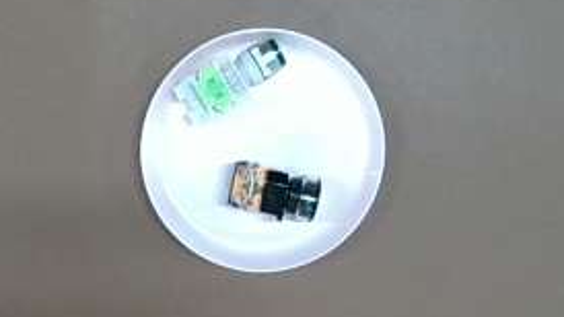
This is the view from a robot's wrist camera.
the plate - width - 0.18 m
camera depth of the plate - 0.61 m
